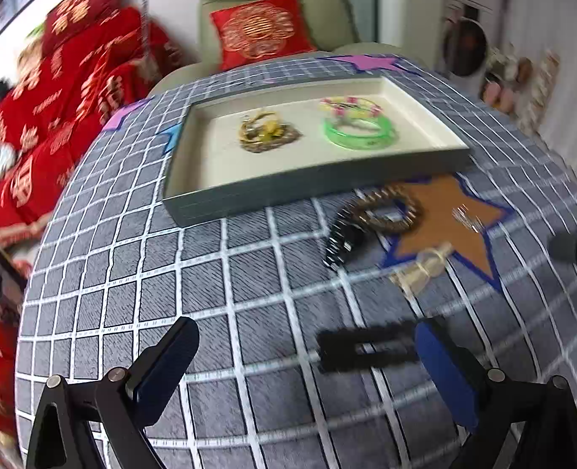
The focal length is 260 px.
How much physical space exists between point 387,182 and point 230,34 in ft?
3.65

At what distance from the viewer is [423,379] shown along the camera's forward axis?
0.395 feet

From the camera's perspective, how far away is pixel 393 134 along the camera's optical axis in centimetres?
27.0

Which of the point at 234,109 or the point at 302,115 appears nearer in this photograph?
the point at 302,115

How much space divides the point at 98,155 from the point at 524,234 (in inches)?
23.51

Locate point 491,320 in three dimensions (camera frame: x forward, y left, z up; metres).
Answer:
(0.132, -0.140, -0.058)

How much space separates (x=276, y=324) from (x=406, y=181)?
17.1cm

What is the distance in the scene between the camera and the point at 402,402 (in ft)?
0.38

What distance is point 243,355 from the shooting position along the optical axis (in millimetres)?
145

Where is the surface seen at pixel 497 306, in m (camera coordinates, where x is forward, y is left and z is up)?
(0.137, -0.149, -0.051)

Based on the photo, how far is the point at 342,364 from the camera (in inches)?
5.23

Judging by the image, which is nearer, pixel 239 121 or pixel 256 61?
pixel 239 121

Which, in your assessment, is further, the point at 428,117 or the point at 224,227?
the point at 428,117

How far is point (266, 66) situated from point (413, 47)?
1.03m

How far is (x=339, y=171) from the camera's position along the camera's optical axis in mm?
198

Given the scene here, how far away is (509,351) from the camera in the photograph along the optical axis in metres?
0.12

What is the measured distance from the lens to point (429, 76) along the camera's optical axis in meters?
0.43

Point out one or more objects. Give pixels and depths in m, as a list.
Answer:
- checked grey tablecloth (218, 293): 0.173 m
- flat black rectangular hair clip (365, 350): 0.136 m
